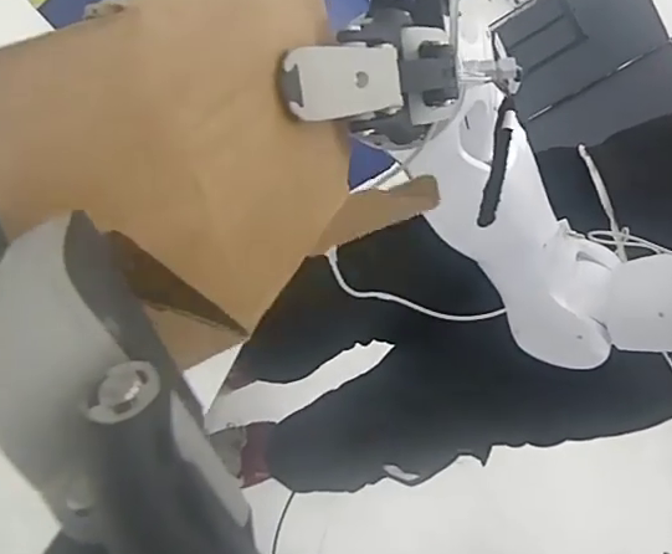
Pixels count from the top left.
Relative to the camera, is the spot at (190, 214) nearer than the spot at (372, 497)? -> Yes
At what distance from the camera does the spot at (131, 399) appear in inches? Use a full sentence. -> Seen from the camera, the spot at (131, 399) lies at a depth of 3.2 inches.
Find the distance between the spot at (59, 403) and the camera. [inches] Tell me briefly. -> The depth of the spot at (59, 403) is 3.4 inches.
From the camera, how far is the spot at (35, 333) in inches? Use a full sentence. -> The distance from the camera to the spot at (35, 333) is 3.5 inches.
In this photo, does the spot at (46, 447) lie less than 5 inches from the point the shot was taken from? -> Yes
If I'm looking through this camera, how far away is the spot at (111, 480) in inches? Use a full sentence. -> In this image, the depth of the spot at (111, 480) is roughly 3.1 inches.
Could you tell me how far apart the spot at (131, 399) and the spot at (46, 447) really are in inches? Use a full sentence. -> In the real scene, the spot at (131, 399) and the spot at (46, 447) are separated by 0.5 inches, point to point.
